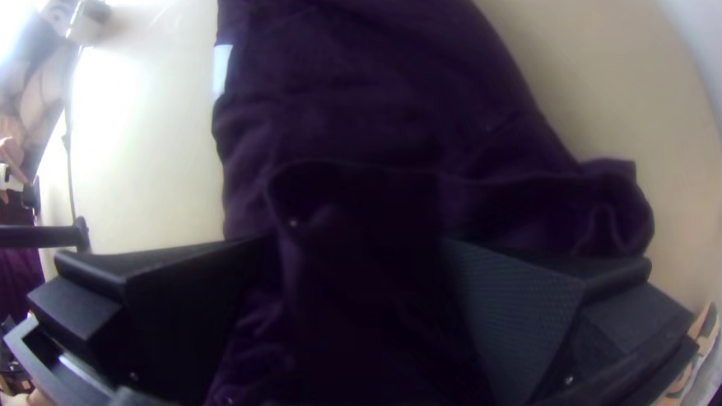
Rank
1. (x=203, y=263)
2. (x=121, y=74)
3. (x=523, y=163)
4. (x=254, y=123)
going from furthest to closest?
(x=121, y=74) > (x=254, y=123) > (x=523, y=163) > (x=203, y=263)

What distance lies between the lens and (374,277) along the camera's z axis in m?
0.105

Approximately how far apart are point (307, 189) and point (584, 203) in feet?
0.391

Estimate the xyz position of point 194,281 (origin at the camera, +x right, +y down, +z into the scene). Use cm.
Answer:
(-4.3, 2.1, 6.2)

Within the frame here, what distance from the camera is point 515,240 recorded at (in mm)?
103

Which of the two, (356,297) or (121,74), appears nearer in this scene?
(356,297)

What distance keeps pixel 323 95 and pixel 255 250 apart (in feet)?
0.225

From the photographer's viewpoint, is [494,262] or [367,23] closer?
[494,262]

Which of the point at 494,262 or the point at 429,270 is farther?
the point at 429,270

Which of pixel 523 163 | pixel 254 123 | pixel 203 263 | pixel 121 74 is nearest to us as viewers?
pixel 203 263

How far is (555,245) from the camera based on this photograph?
3.97 inches

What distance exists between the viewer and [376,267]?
0.105m

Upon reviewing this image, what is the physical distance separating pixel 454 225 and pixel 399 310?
0.040 m

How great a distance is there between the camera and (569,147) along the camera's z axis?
0.454 ft

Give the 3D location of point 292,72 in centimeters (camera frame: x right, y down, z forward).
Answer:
(-3.1, -5.9, 11.7)

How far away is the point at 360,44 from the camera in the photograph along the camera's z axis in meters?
0.113

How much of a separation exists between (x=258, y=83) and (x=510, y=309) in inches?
5.30

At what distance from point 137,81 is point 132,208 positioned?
0.440 feet

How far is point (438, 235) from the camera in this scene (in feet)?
0.341

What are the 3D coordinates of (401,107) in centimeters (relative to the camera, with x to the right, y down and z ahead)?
(1.6, -3.8, 10.7)

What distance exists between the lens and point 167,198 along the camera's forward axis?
195 mm

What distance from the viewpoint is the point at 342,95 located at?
11.1 cm

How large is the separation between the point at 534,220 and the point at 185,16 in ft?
1.063
